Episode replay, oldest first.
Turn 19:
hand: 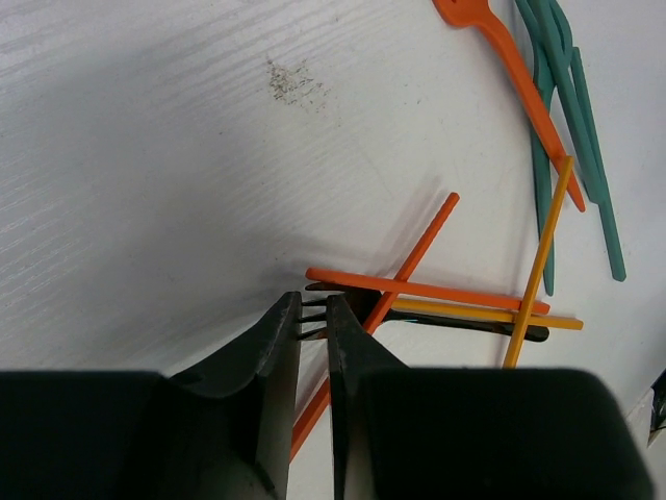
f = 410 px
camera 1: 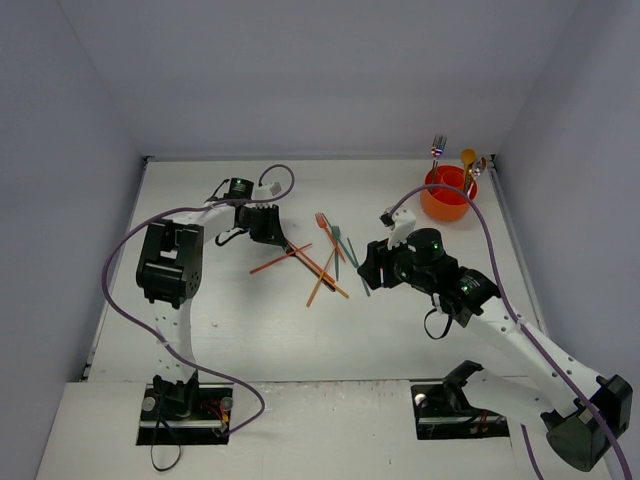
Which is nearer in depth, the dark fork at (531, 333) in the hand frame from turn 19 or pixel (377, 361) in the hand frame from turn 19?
pixel (377, 361) in the hand frame from turn 19
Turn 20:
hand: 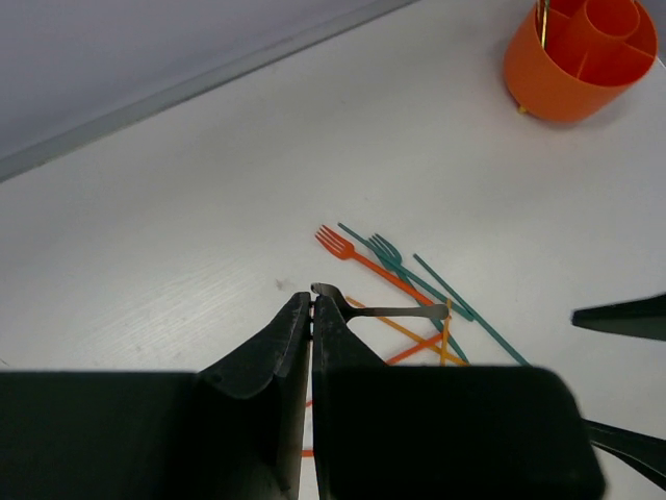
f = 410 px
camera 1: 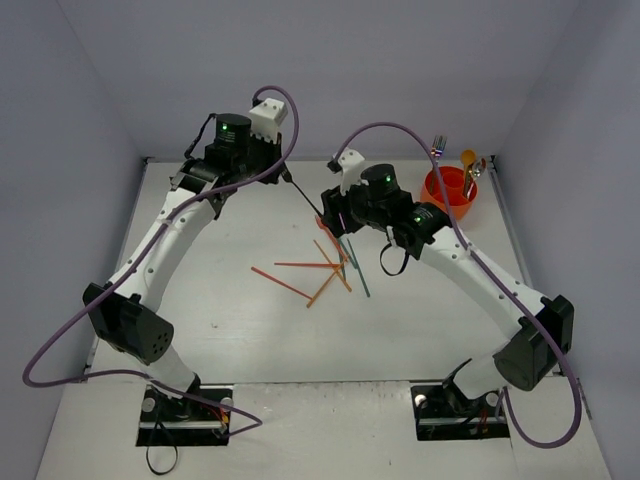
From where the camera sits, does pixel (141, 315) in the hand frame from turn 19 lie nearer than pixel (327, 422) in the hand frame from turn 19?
Yes
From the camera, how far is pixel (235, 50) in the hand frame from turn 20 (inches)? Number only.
20.1
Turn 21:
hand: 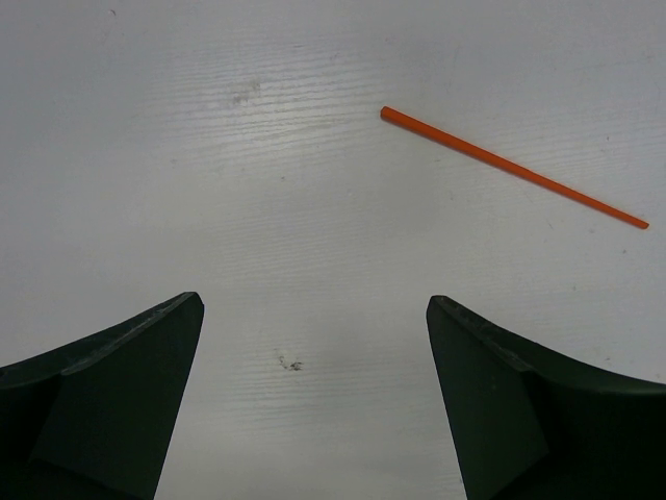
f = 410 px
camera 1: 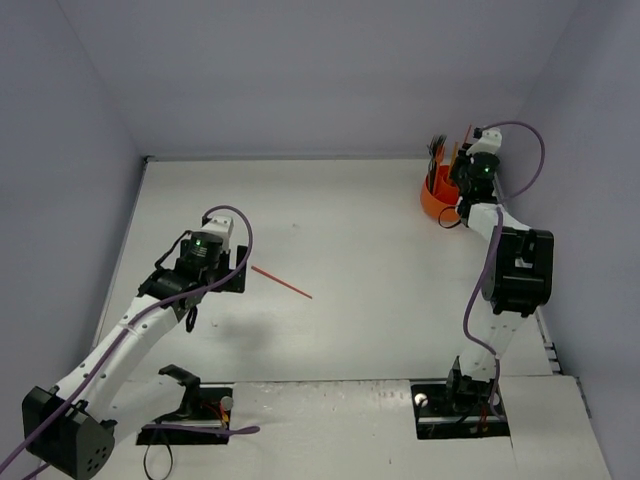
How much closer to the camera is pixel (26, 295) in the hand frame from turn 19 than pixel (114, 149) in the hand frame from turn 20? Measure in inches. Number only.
14.6
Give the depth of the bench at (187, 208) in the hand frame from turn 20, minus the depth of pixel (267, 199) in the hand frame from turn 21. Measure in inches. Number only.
7.7
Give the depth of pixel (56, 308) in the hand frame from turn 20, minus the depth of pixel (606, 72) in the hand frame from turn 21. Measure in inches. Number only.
7.1
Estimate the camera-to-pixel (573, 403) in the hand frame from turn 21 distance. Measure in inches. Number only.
2.4
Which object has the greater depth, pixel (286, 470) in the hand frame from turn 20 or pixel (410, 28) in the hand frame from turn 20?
pixel (410, 28) in the hand frame from turn 20
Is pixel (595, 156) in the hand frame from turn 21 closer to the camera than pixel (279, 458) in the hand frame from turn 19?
No
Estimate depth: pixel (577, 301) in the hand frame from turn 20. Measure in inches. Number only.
18.8
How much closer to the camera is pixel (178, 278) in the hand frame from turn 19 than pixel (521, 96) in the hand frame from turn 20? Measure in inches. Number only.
14.8
